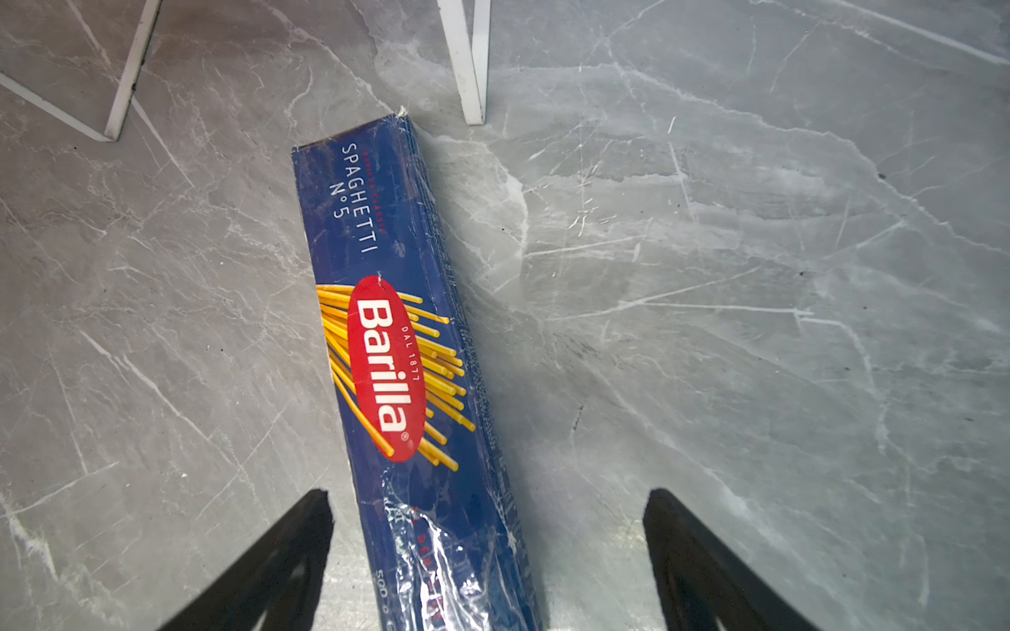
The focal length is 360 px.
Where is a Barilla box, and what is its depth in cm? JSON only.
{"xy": [440, 522], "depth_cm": 14.6}
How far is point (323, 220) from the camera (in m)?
0.191
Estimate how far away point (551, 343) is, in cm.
20.0
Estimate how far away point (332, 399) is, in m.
0.207
